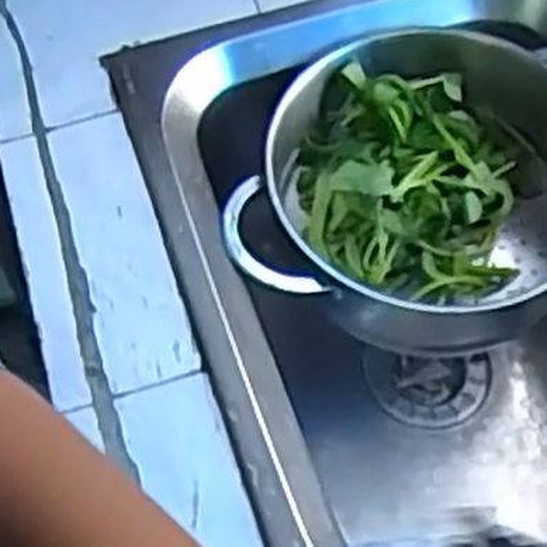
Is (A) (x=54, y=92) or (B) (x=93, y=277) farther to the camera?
(A) (x=54, y=92)

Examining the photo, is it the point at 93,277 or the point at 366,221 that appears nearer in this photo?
the point at 93,277

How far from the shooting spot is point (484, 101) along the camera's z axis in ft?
2.805

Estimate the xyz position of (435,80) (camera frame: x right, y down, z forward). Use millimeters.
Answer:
(130, -156, 830)

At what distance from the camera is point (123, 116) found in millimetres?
779

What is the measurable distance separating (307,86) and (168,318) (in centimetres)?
22.8

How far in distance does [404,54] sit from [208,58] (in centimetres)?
16.0

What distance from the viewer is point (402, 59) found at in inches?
32.59

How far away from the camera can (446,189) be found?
799 millimetres

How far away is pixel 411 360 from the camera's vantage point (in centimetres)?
79.1

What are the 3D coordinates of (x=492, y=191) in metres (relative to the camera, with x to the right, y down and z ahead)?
(0.169, -0.064, 0.805)

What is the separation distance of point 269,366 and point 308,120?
241 millimetres

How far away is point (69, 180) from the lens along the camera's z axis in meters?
0.754

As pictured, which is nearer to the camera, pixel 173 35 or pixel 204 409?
pixel 204 409

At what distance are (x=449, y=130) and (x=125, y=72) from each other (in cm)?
26.1

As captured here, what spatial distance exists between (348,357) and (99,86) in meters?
0.285

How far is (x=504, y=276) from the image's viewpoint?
0.815 meters

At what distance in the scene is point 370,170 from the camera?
0.793m

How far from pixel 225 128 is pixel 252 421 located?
9.39 inches

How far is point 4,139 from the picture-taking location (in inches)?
30.15

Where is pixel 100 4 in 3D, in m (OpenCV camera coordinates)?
(-0.143, -0.222, 0.829)
